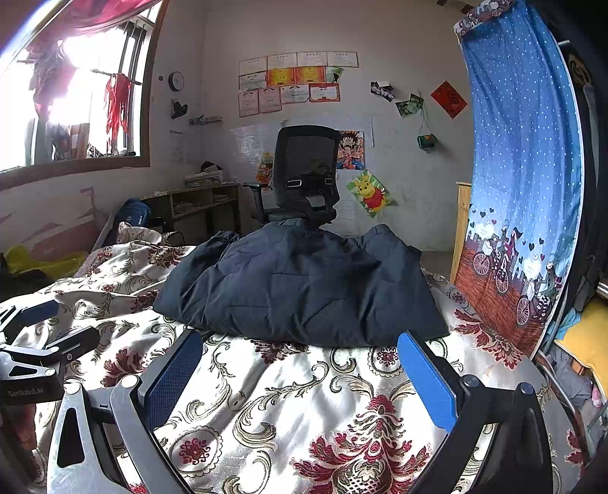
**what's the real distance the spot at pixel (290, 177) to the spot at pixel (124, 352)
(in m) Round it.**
1.12 m

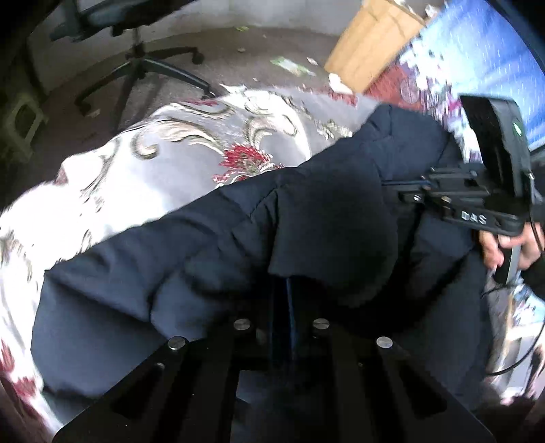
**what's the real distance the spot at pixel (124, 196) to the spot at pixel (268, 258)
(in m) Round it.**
0.10 m

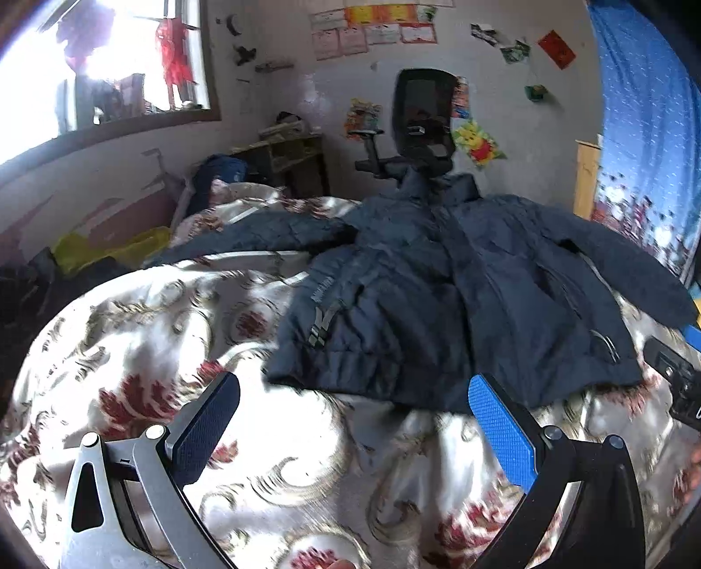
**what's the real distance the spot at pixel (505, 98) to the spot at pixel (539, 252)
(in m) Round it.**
2.00 m

